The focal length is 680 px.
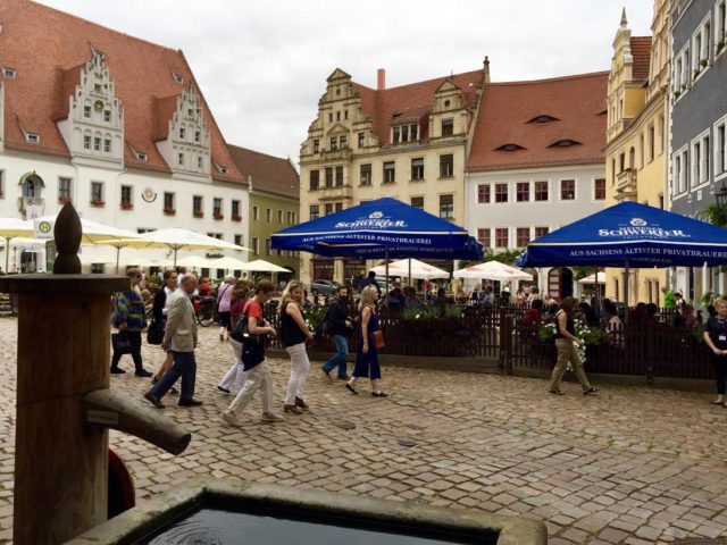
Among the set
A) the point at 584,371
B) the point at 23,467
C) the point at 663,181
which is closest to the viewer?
the point at 23,467

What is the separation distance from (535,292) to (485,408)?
2016 centimetres

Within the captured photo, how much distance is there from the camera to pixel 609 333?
12.1 metres

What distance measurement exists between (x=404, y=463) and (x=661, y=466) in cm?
250

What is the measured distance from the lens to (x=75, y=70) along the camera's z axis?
4591 cm

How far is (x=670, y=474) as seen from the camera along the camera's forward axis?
20.9 ft

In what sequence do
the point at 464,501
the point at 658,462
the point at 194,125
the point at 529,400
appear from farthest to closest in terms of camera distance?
the point at 194,125 > the point at 529,400 > the point at 658,462 > the point at 464,501

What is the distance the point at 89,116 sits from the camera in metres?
45.6

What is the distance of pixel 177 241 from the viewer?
2139 cm

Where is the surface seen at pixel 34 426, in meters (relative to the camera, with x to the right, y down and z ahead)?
(-1.29, 0.61, 2.69)

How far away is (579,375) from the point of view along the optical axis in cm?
1088

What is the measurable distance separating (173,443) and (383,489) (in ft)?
11.1

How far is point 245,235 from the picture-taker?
5772 centimetres

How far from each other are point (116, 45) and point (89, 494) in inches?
2189

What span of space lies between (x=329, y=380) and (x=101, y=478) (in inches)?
349

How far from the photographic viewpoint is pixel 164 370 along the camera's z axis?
10.3m

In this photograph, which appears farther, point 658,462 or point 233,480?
point 658,462

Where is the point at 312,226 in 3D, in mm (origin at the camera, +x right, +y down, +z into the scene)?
(-1047, -952, 14172)

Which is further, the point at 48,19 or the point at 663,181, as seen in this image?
the point at 48,19

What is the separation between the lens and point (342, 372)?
1184 cm

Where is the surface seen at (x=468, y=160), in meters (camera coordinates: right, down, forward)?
(7.92, -8.44, 51.62)

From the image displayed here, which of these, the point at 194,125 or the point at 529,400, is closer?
the point at 529,400

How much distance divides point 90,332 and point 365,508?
1.45 metres
